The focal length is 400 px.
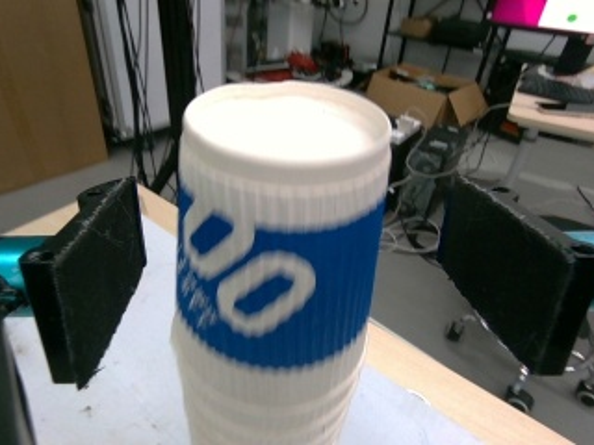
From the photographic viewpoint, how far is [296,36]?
3.152 m

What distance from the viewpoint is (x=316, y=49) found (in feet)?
11.448

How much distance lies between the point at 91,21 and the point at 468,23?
2.157m

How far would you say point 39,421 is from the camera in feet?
1.260

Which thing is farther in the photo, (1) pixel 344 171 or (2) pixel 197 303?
(2) pixel 197 303

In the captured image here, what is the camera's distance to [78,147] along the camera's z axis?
1.903 metres

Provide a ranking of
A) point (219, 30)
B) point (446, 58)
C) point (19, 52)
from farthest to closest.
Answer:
point (446, 58) → point (219, 30) → point (19, 52)

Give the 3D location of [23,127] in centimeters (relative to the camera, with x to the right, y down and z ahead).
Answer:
(-121.6, -42.6, 167.4)

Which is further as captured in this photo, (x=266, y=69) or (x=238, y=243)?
(x=266, y=69)

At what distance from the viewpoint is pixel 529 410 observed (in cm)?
114.5

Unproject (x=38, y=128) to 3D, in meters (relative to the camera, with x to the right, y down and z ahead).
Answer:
(-1.178, -0.428, 1.722)

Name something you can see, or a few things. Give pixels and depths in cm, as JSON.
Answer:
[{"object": "top cup", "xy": [281, 230], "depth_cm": 10.4}]

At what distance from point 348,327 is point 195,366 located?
54 millimetres

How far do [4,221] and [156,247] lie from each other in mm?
1438

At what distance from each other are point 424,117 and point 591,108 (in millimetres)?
1215

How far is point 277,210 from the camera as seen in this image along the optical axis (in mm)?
102

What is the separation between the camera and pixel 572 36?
1.342m

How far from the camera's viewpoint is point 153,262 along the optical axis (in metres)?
0.586
